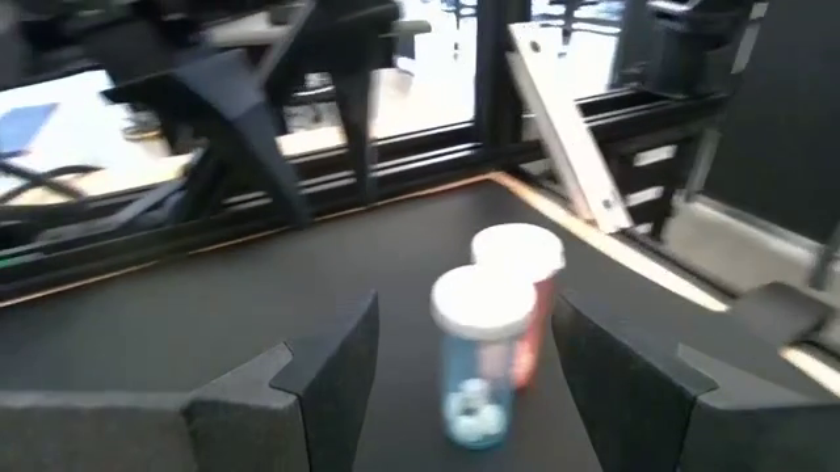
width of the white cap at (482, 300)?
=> 2.8 cm
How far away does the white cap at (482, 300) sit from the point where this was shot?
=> 12.0 cm
